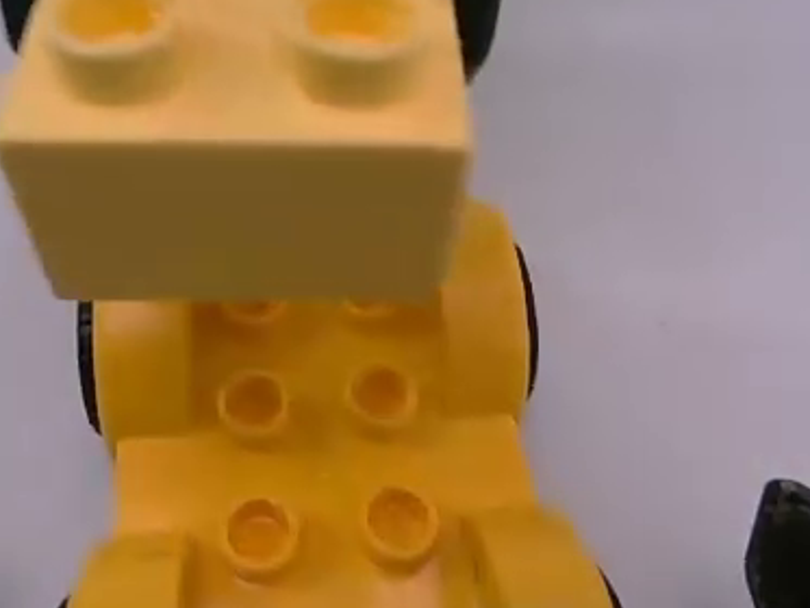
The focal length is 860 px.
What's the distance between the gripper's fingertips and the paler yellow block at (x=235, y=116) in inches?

2.2 inches

